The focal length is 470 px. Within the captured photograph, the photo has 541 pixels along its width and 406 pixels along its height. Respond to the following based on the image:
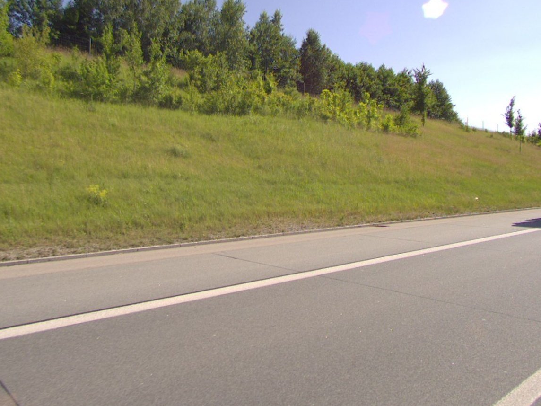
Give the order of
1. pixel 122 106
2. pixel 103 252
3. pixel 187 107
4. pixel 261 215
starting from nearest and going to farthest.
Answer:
pixel 103 252 < pixel 261 215 < pixel 122 106 < pixel 187 107

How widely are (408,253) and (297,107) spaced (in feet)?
71.6

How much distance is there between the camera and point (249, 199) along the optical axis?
15135mm

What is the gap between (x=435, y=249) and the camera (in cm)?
1014

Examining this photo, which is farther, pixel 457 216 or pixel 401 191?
pixel 401 191

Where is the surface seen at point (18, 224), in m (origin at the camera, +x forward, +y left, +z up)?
(9.77, 5.47, -0.45)

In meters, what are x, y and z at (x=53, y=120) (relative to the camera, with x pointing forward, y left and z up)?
(16.26, 7.86, 2.87)

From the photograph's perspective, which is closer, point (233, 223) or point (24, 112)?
point (233, 223)

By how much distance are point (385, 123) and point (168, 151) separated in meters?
25.2

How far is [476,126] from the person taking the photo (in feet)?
211

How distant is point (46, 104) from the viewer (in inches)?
692

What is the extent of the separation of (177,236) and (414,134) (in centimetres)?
3396

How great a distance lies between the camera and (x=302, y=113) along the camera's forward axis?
99.8 feet

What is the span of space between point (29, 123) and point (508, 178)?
107 ft

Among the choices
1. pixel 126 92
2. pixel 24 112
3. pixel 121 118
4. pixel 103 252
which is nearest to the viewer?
pixel 103 252

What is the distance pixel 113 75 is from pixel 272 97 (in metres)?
9.88

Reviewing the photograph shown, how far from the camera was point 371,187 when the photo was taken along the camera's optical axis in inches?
842

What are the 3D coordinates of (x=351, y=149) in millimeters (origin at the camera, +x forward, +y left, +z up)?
(25097, -4195, 2721)

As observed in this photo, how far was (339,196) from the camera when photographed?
1856 centimetres

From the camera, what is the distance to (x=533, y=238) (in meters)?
12.3

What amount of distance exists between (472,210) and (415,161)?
8411 millimetres

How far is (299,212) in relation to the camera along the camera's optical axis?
15.7m

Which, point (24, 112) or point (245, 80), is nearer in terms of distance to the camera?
point (24, 112)
